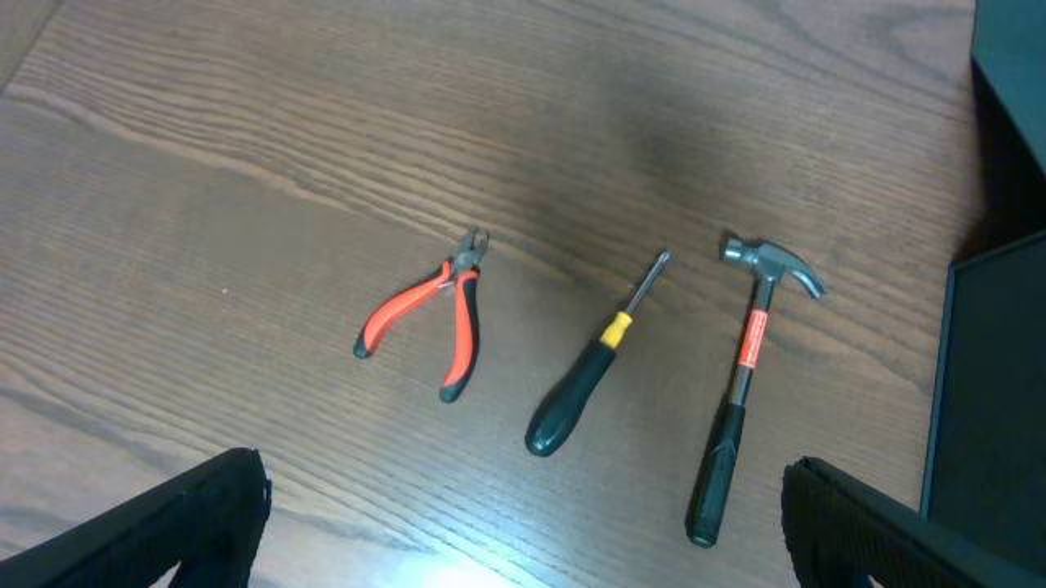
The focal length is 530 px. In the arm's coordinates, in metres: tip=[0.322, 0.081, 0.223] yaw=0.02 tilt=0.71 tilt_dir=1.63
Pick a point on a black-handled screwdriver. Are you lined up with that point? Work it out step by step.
Black-handled screwdriver: at (558, 415)
Where the gripper would land if lowered vertically: (536, 448)
Gap right in the picture ≈ 0.012 m
Gap up in the picture ≈ 0.019 m
Picture right, in the arm's axes = (cos(yaw), sin(yaw)) = (cos(0.02), sin(0.02)) = (1.000, 0.020)
Picture up, in the arm's axes = (-sin(yaw), cos(yaw)) = (-0.020, 1.000)
Move = gap right × picture right + gap up × picture up = 0.012 × (1.000, 0.020) + 0.019 × (-0.020, 1.000) = (0.012, 0.019) m
New position = tip + move = (0.322, 0.081) + (0.012, 0.019) = (0.334, 0.100) m
Length of the move = √(0.012² + 0.019²) = 0.022 m
Lined up (within 0.02 m)? 0.022 ≥ 0.02, so no
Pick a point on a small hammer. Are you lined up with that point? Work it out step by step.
Small hammer: at (772, 262)
Where the gripper would land if lowered vertically: (536, 448)
Gap right in the picture ≈ 0.147 m
Gap up in the picture ≈ 0.113 m
Picture right, in the arm's axes = (cos(yaw), sin(yaw)) = (cos(0.02), sin(0.02)) = (1.000, 0.020)
Picture up, in the arm's axes = (-sin(yaw), cos(yaw)) = (-0.020, 1.000)
Move = gap right × picture right + gap up × picture up = 0.147 × (1.000, 0.020) + 0.113 × (-0.020, 1.000) = (0.145, 0.116) m
New position = tip + move = (0.322, 0.081) + (0.145, 0.116) = (0.467, 0.197) m
Length of the move = √(0.145² + 0.116²) = 0.186 m
Lined up (within 0.02 m)? 0.186 ≥ 0.02, so no
